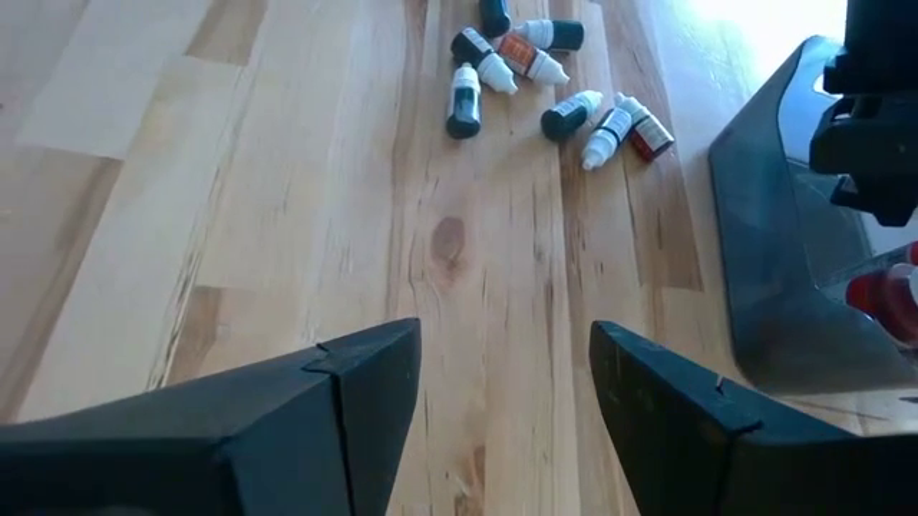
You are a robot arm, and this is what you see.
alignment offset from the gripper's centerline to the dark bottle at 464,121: 1.3 cm left, 3.7 cm up.
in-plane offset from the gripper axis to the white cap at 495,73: 0.6 cm right, 6.2 cm up.
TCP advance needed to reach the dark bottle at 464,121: 16.7 cm.
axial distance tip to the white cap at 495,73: 20.1 cm.
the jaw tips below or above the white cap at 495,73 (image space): Below.
